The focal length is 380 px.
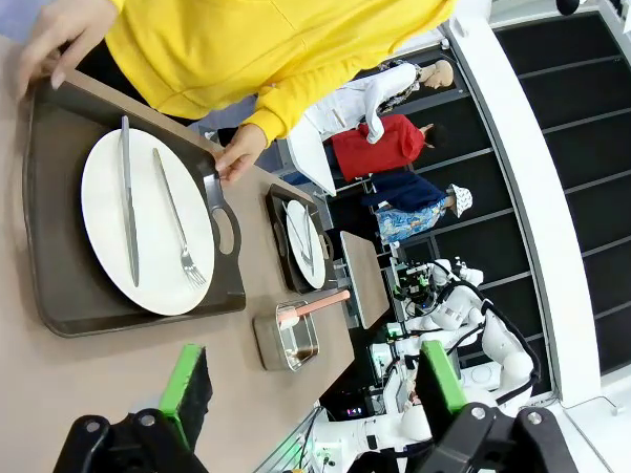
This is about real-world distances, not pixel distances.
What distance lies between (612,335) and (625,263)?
0.933m

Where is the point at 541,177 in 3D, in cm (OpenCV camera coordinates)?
(273.4, -72.5, 404.1)

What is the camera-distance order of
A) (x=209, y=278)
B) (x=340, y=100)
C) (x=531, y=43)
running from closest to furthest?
(x=209, y=278) → (x=340, y=100) → (x=531, y=43)

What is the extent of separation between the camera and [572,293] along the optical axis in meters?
3.882

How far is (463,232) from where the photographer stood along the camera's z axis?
4.538 m

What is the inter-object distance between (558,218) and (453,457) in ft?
15.952

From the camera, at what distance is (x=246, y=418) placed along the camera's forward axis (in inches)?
21.76

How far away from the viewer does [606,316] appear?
379.8cm

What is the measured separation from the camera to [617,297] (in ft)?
12.362

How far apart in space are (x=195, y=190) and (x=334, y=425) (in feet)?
2.864

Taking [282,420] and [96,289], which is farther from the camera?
[282,420]

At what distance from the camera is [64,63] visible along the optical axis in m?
0.330

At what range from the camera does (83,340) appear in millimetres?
325

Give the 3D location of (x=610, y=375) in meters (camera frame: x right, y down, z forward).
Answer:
(3.886, 1.795, 3.693)

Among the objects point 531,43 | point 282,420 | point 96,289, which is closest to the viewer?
point 96,289

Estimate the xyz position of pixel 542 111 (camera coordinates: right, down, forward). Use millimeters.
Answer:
(2903, -1612, 4117)

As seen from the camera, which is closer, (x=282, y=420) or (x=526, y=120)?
(x=282, y=420)

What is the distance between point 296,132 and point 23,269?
1.298 m

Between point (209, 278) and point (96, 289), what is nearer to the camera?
point (96, 289)

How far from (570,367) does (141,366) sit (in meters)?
5.029

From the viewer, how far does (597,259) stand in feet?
12.724

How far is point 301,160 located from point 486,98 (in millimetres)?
3832

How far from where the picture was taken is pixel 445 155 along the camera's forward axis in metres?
4.638
